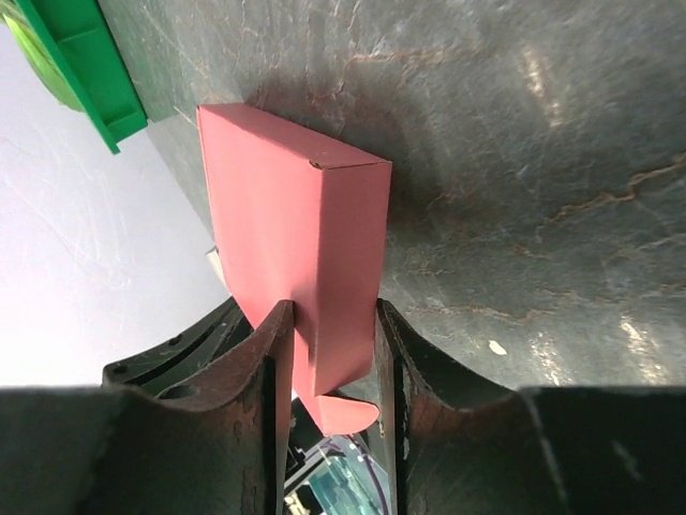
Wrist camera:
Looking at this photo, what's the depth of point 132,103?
Judging by eye, point 132,103 is 50.9 centimeters from the camera.

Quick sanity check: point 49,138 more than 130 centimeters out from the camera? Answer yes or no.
no

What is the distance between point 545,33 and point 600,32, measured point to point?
Taking depth into account, point 545,33 and point 600,32 are 1.0 centimeters apart.

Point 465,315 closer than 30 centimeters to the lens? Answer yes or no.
yes

